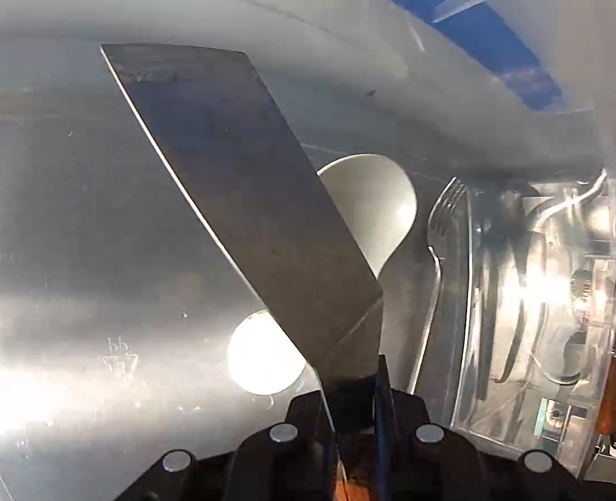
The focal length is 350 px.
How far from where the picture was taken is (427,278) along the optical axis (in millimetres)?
269

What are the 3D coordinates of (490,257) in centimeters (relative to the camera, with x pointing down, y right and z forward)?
(0.4, 16.3, 28.5)

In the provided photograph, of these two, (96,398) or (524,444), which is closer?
(96,398)

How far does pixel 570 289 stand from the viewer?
223 millimetres

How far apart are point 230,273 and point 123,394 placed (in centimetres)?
8.5

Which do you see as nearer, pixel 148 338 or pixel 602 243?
pixel 148 338

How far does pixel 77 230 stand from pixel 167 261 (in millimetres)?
48

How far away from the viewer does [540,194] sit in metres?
0.246

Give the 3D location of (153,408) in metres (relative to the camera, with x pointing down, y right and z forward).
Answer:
(0.077, -0.082, 0.153)

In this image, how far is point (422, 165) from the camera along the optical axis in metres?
0.263

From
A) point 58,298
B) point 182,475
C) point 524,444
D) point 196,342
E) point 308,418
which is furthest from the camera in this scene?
point 524,444

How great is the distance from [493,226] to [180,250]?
258mm

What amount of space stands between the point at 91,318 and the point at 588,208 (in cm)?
33.5

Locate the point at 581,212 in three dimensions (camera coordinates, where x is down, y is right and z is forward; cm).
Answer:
(-3.7, 21.4, 21.4)

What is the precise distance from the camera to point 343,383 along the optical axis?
0.330 ft

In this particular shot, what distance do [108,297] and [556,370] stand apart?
12.55 inches

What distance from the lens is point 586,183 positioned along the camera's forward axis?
0.687 feet

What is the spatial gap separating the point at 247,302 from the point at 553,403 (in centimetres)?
25.6

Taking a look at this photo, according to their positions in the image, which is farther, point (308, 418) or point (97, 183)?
point (97, 183)

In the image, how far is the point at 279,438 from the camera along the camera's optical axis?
7.5 cm

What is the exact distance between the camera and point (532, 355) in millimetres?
245

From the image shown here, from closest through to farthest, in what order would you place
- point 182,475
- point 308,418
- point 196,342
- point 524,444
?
point 182,475 < point 308,418 < point 196,342 < point 524,444

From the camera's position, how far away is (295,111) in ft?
0.651
